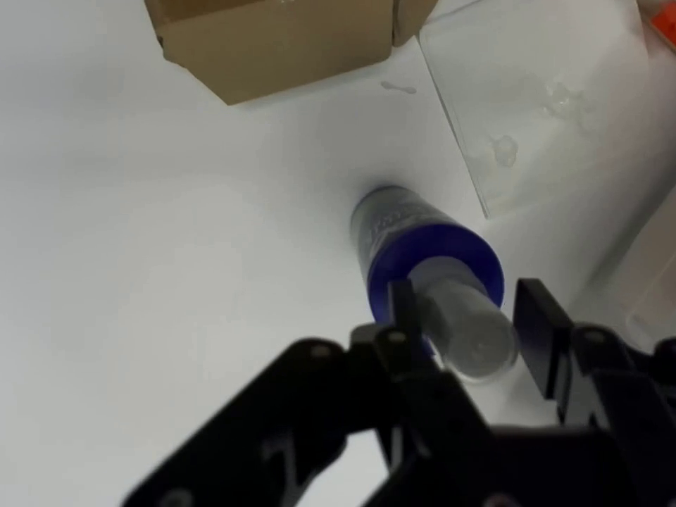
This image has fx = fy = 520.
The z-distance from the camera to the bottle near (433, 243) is 19cm.
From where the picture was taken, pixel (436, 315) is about 16cm away.
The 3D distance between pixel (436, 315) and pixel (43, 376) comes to 29cm.
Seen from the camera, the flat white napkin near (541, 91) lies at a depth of 31cm.
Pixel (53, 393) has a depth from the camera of 35cm.
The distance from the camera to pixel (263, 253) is 33cm.
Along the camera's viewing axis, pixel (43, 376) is 35cm out.
